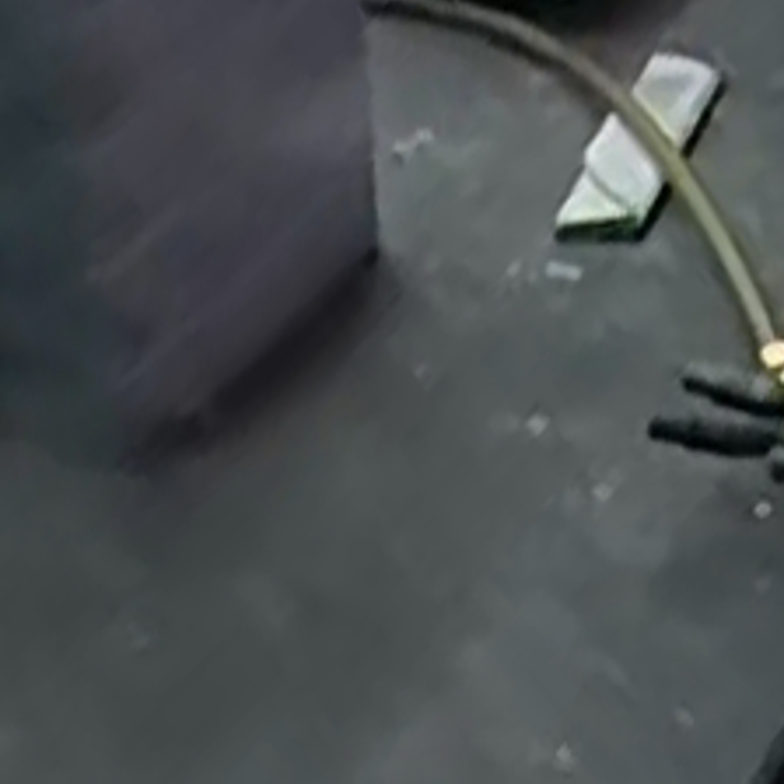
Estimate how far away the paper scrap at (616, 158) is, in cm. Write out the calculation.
Opposite edges: (687, 54), (588, 236)
Physical span ≈ 7.1 cm
Span in the image = √((687 − 588)² + (236 − 54)²) = 207 px
Focal length ≈ 2180 px
Depth = focal length × physical span / span in the image = 2180 × 7.1 / 207 = 74.8 cm
